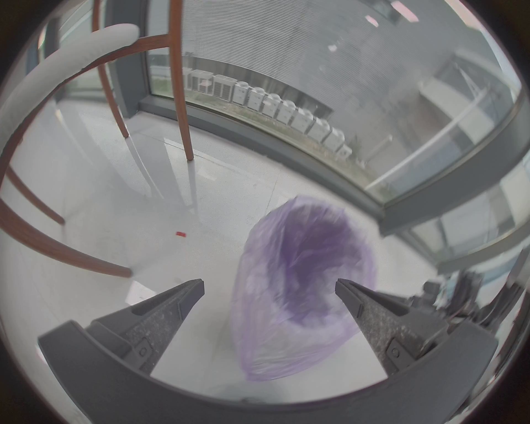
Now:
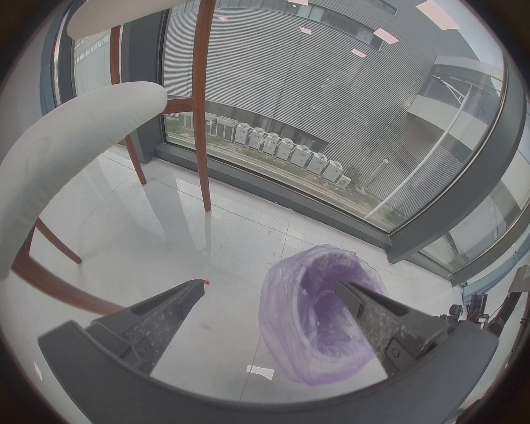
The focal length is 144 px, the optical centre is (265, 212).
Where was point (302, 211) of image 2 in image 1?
[293, 167]
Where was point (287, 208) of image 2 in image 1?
[277, 163]
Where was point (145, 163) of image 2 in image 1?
[129, 117]
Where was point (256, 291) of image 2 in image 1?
[236, 245]
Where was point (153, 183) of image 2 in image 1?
[136, 137]
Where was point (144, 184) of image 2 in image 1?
[127, 137]
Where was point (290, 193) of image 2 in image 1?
[281, 146]
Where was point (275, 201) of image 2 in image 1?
[265, 155]
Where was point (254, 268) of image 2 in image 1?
[235, 221]
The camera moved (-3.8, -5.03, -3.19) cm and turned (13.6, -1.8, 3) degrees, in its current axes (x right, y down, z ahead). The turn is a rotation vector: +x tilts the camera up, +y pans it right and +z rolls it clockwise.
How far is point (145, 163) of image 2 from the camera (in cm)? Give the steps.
In image 1: (129, 117)
Lens distortion: too large to triangulate
Depth ≈ 58.3 cm
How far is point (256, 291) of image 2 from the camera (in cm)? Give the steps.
In image 1: (236, 245)
Lens distortion: too large to triangulate
Depth ≈ 41.7 cm
